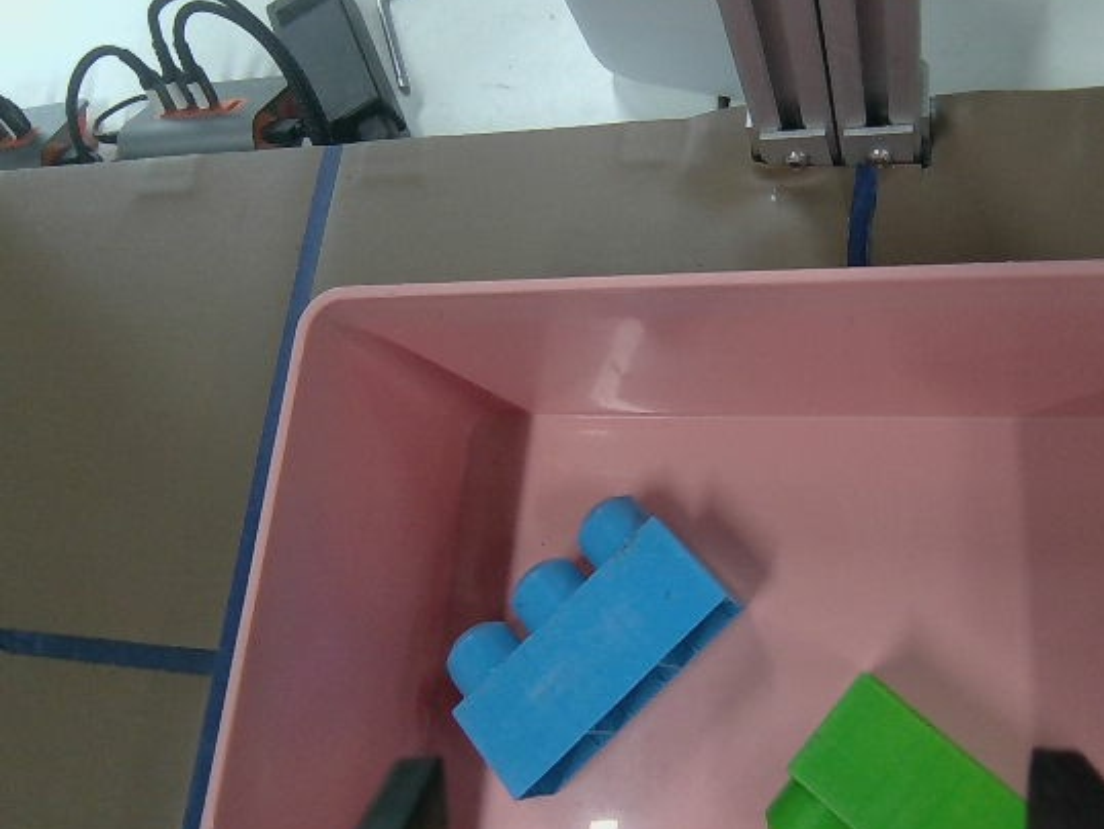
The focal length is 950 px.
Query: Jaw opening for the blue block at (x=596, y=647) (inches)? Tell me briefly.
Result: The blue block at (x=596, y=647): about 2.3 inches.
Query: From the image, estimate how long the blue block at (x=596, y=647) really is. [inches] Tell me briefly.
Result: Estimated 3.8 inches.
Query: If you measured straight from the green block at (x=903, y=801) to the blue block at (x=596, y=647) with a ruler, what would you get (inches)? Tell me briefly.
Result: Just about 4.1 inches.
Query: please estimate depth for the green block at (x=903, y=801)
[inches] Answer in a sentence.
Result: It's roughly 10.8 inches from the lens.
